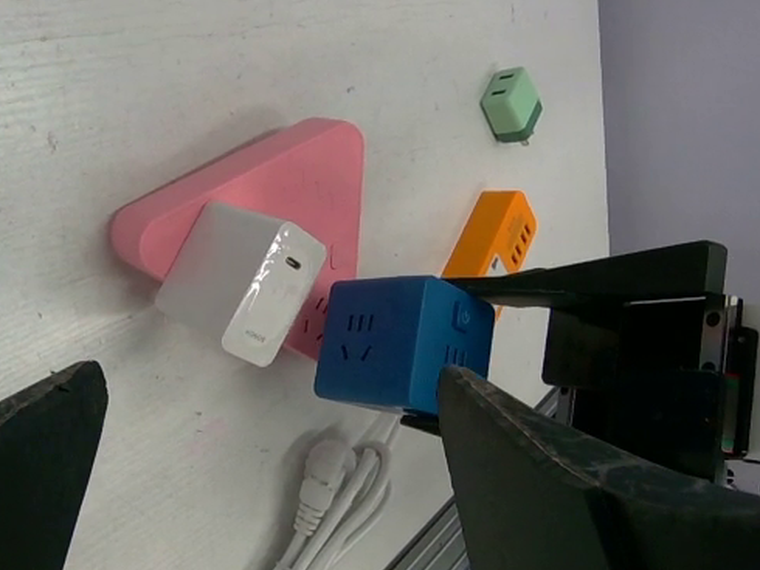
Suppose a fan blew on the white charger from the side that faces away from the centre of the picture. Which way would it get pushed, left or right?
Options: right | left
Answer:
right
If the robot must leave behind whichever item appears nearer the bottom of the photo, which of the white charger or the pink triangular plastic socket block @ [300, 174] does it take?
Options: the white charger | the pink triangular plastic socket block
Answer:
the pink triangular plastic socket block
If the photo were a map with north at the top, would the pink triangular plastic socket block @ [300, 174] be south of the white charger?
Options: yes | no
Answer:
no
